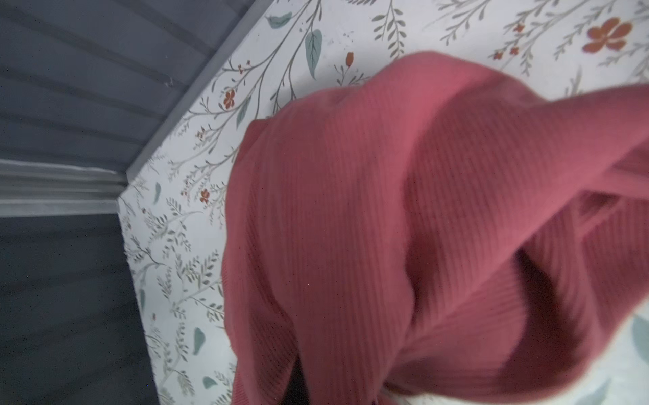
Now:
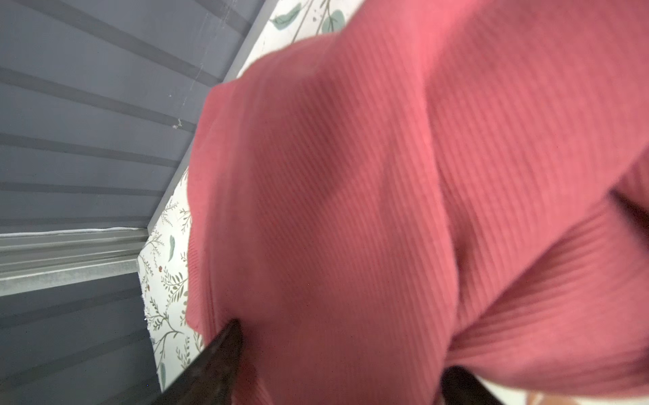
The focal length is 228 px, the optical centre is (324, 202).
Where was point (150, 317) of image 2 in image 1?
[131, 251]
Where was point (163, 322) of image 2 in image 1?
[145, 256]
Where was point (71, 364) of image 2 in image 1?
[55, 283]
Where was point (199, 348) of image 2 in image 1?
[180, 276]
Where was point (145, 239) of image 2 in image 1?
[124, 183]
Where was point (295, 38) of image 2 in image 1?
[284, 42]
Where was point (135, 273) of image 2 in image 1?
[114, 214]
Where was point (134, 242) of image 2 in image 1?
[111, 185]
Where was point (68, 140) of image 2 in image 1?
[65, 81]
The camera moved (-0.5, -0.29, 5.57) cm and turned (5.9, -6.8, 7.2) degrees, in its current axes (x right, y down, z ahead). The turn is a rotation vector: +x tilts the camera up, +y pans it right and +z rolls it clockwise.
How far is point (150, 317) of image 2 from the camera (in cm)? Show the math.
In image 1: (131, 251)
Lens distortion: small, but non-square pixels can throw off triangulation
Estimated depth ≈ 27.3 cm
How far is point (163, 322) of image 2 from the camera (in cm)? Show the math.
In image 1: (145, 256)
Lens distortion: small, but non-square pixels can throw off triangulation
Estimated depth ≈ 25.1 cm
